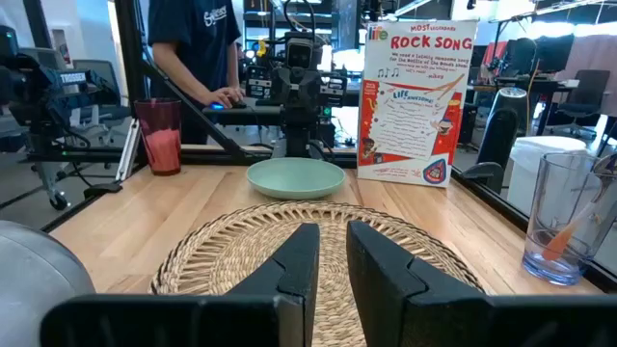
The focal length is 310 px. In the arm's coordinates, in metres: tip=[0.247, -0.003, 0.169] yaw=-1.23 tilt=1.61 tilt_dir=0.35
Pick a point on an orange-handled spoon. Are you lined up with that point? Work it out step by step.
Orange-handled spoon: pixel (566, 235)
Going straight down, the gripper lands: below the image
Error right in the image: about 0.291 m
Error up in the image: about 0.218 m
Image right, in the arm's axes = (cos(yaw), sin(yaw)) = (cos(-1.23), sin(-1.23)) = (0.334, -0.942)
Image up, in the arm's axes = (-sin(yaw), cos(yaw)) = (0.942, 0.334)
Move = error right * image right + error up * image up = 0.291 * (0.334, -0.942) + 0.218 * (0.942, 0.334) = (0.303, -0.201) m
Goal = tip + move = (0.247, -0.003) + (0.303, -0.201) = (0.550, -0.204) m
Distance to move = sqrt(0.303^2 + (-0.201)^2) = 0.364 m
Lined up (within 0.02 m)? 0.364 >= 0.02, so no
